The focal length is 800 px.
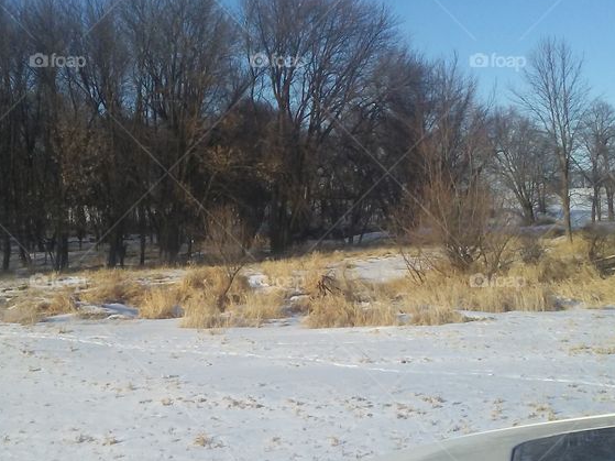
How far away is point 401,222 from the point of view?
2214 centimetres

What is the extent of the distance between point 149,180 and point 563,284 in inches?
874

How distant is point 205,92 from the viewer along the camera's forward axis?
37.3 meters

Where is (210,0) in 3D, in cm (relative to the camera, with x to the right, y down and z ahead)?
(-445, -1053, 3677)

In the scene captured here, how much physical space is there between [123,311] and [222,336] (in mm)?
4570

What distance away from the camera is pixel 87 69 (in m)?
35.8

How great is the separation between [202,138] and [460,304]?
22421 millimetres

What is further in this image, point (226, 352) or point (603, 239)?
point (603, 239)

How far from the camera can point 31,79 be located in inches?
1419

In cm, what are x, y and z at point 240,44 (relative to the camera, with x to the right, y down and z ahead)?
(-327, -901, 3897)

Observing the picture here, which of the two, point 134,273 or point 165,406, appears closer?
point 165,406

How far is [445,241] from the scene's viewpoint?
20925 mm

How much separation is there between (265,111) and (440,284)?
76.7 feet

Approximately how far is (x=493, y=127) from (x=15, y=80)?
26034mm

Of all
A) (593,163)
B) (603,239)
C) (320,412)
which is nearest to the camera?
(320,412)

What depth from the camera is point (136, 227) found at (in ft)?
126

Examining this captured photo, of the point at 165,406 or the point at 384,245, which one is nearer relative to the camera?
the point at 165,406

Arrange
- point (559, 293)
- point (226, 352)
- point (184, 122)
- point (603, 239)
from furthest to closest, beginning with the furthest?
point (184, 122)
point (603, 239)
point (559, 293)
point (226, 352)

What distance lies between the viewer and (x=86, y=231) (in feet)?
122

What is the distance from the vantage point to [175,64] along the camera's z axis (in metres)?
36.8

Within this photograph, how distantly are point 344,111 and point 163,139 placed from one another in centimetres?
1049

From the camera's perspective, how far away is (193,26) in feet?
120

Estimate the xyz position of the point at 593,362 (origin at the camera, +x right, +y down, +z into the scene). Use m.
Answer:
(3.78, 1.75, 10.84)
